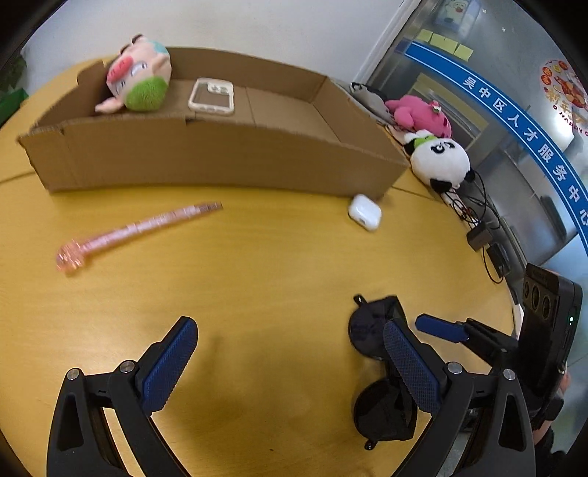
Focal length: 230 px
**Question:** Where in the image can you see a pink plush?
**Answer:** (419, 117)

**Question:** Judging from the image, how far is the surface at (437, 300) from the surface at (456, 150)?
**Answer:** 415 millimeters

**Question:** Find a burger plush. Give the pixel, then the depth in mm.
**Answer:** not in this picture

